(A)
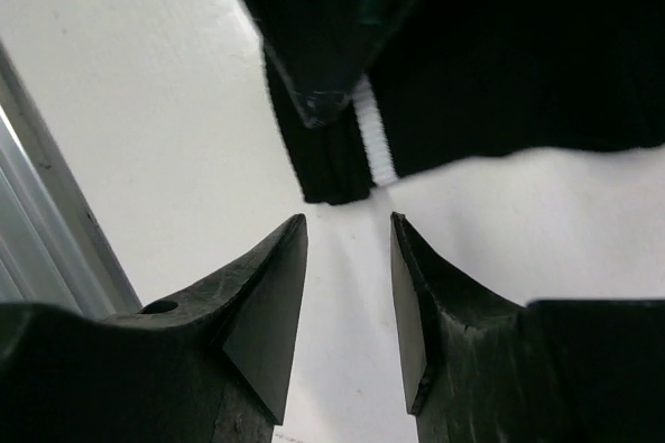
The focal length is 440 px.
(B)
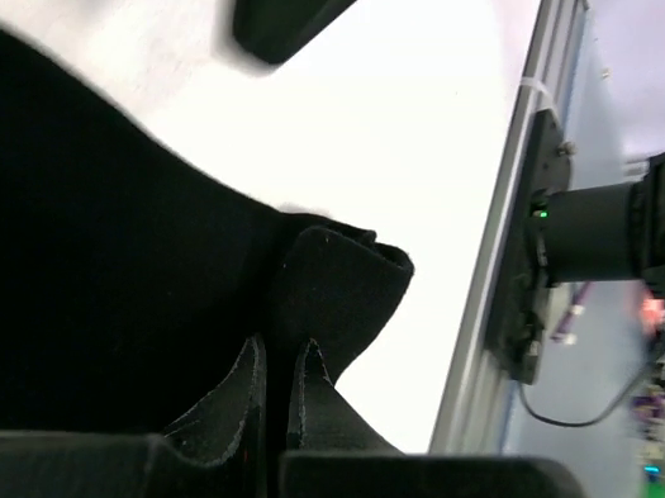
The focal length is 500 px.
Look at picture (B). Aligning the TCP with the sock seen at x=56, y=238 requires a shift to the left.
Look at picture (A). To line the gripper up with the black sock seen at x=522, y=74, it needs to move 7.2 cm to the right.
